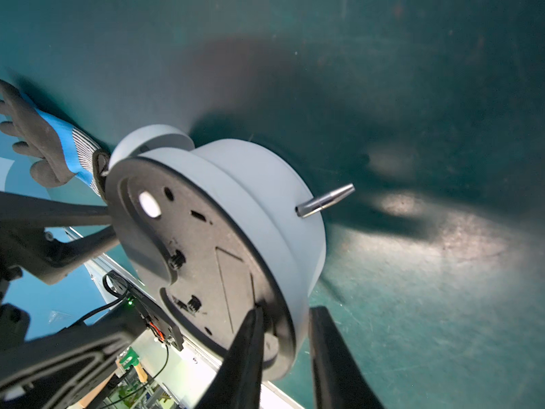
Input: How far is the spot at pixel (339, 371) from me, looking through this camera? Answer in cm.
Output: That's 6.2 centimeters.
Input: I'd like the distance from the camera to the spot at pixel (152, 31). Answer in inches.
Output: I'd say 5.1 inches.
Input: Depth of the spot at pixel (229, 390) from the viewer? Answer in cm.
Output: Somewhere near 6.3 centimeters.
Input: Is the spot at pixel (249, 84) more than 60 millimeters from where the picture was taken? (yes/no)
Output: yes
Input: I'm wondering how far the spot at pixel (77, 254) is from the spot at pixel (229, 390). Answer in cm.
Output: Looks like 16.1 centimeters.
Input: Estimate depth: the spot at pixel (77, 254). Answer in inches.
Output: I'd estimate 6.5 inches.
